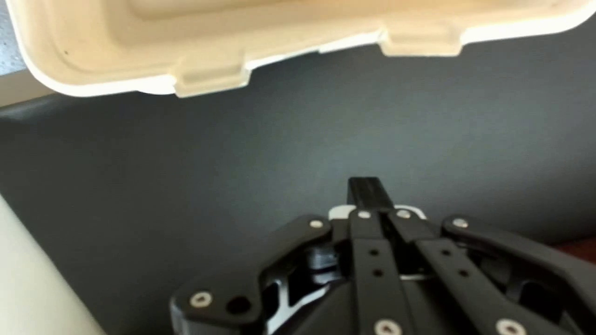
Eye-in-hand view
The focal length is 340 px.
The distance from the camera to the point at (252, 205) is 19.3 inches.
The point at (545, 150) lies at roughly 17.6 inches from the camera.
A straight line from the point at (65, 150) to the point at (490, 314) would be 23.3 inches long.
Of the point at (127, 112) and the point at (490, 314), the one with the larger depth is the point at (127, 112).
